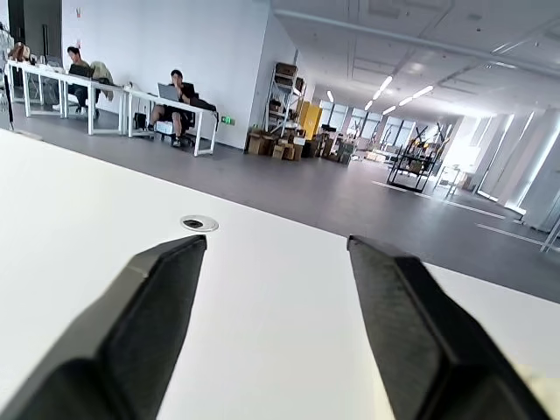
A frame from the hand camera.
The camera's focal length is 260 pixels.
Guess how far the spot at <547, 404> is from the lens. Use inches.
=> 8.2 in.
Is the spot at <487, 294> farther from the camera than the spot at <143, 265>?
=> Yes.
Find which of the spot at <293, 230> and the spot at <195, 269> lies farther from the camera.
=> The spot at <293, 230>.
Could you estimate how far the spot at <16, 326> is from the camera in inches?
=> 7.4 in.
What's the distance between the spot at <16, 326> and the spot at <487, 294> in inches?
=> 21.4 in.
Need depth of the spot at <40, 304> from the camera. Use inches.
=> 8.3 in.
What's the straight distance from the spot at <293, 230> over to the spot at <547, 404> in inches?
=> 13.8 in.
